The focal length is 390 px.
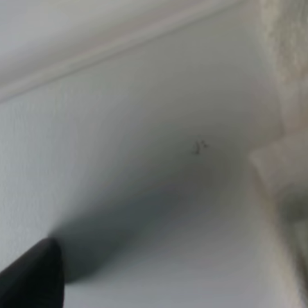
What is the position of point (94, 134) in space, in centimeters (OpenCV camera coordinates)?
(-1.6, -0.5, 10.6)

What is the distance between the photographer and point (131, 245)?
117mm

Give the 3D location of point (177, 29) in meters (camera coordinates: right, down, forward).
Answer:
(0.006, -0.031, 0.096)

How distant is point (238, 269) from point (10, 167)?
7.3 centimetres

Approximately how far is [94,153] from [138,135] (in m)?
0.013

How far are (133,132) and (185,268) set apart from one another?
46mm

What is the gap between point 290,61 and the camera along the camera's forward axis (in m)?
0.097

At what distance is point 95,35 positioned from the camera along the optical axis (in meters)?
0.097

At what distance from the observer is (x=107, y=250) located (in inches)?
4.65

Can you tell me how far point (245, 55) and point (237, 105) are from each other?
0.042 feet

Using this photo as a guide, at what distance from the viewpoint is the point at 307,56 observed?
3.79 inches

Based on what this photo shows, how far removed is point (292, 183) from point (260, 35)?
40 millimetres

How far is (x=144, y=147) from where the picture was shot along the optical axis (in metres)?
0.107

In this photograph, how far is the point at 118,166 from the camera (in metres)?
0.109

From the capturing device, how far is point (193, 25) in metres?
0.095

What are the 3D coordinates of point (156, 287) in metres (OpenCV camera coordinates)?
(0.001, 0.042, 0.122)

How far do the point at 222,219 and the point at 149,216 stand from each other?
0.021 metres

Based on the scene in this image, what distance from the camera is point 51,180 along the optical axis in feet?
0.365
